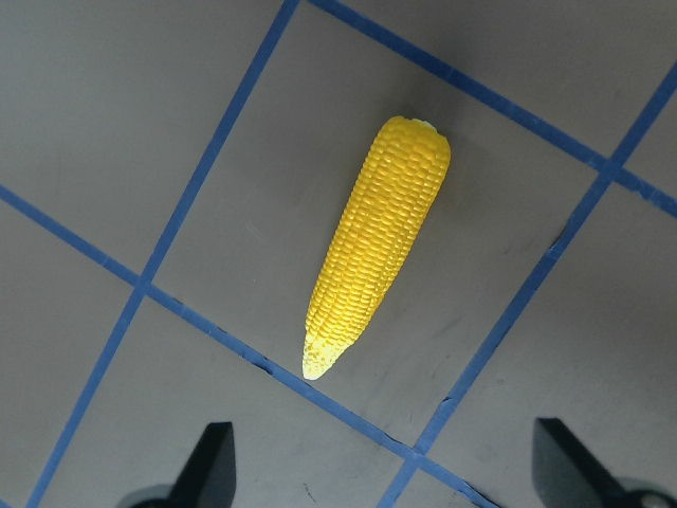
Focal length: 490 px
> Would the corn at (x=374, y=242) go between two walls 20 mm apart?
No
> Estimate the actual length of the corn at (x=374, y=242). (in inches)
Approx. 7.3 in
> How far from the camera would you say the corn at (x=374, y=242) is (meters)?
Approx. 0.297 m
